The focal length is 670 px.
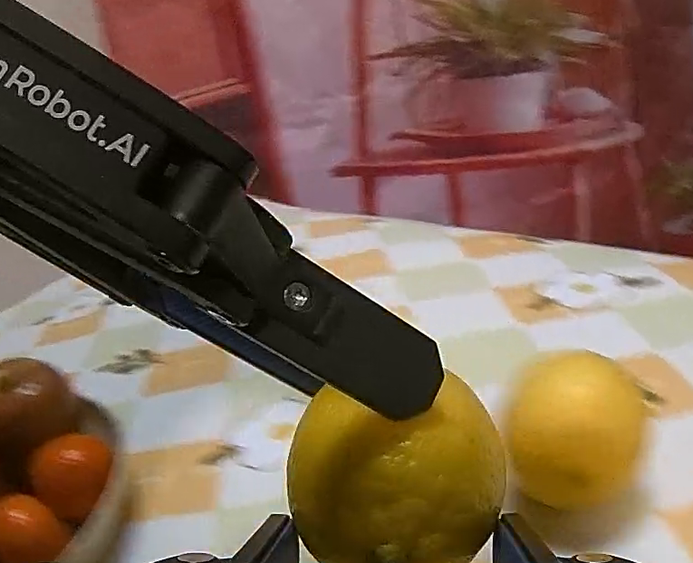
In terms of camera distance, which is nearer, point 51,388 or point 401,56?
point 51,388

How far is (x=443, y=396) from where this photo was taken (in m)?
0.13

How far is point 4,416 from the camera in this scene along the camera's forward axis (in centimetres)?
27.6

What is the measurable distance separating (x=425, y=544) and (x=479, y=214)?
88.8cm

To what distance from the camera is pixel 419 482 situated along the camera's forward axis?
4.94 inches

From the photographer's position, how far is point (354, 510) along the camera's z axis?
12.7 cm

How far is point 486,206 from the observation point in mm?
978

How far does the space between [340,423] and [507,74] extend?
0.87 metres

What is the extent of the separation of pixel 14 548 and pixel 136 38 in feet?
2.59

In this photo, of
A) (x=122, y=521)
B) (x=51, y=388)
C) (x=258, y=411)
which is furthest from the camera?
(x=258, y=411)

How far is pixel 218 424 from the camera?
1.093ft

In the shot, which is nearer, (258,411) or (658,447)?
(658,447)

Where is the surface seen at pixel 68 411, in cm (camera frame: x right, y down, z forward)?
(-13.2, 5.8, 29.7)

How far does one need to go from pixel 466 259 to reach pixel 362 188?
0.51 m

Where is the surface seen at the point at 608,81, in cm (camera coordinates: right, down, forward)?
(37.3, -30.0, 90.7)

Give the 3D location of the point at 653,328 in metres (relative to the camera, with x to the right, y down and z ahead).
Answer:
(0.165, 0.022, 0.339)

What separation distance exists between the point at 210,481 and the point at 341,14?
737mm

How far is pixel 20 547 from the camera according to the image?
0.736ft

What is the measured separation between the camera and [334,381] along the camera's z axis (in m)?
0.13

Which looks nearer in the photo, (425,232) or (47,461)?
(47,461)

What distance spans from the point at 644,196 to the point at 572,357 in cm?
85.2

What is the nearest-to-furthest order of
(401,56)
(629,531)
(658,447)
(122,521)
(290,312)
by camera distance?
(290,312), (629,531), (658,447), (122,521), (401,56)

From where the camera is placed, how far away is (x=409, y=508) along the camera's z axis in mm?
125
